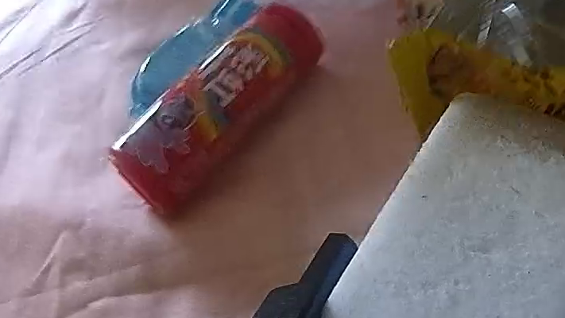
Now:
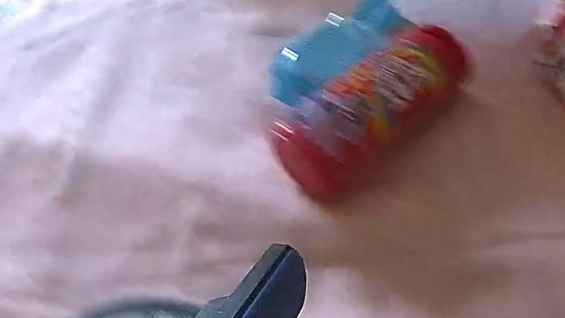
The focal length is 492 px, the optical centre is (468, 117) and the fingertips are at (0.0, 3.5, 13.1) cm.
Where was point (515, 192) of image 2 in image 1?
[365, 171]
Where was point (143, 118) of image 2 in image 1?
[30, 165]
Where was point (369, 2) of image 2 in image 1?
out of view
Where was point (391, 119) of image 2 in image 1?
[219, 116]
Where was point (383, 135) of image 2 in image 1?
[210, 135]
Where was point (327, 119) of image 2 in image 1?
[151, 130]
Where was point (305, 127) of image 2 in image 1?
[133, 143]
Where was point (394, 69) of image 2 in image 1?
[225, 60]
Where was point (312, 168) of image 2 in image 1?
[143, 185]
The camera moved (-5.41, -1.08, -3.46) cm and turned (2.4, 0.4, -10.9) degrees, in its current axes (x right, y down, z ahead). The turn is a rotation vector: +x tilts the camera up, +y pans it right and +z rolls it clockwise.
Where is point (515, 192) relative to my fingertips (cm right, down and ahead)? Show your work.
Match in image 1: (365, 171)
Lens distortion: small
With the camera's turn undone = (365, 171) rotated by (-2.4, -0.4, 10.9) degrees = (351, 171)
Parallax in x = 351 - 515 = -164 px
Pixels from centre = 351 - 468 = -117 px
Depth = (focal length * move right - pixels from centre * move ahead) / parallax = (492 * (-5.41) - (-117) * (-3.46)) / (-164) = (-2661.72 - 404.82) / (-164) = -3066.54 / (-164) = 18.7 cm
Right of the camera = (x - centre x) * depth / focal length = (515 - 468) * 18.7 / 492 = 1.8 cm
Down from the camera = (y - centre y) * depth / focal length = (192 - 117) * 18.7 / 492 = 2.9 cm
From the fingertips = (right, down, depth) - fingertips = (1.8, 2.9, 18.7) - (0.0, 3.5, 13.1) = (1.8, -0.6, 5.6) cm
Would closing now pinch that exact spot? no
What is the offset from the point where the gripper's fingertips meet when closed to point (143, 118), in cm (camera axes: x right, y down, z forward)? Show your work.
Match in image 1: (30, 165)
Lens distortion: too large to triangulate
Estimated depth: about 19.0 cm
Right of the camera: about -14.9 cm
Down from the camera: about 0.0 cm
From the fingertips = (right, down, depth) - fingertips = (-14.9, 0.0, 19.0) - (0.0, 3.5, 13.1) = (-14.9, -3.5, 5.9) cm
Would closing now pinch that exact spot? no
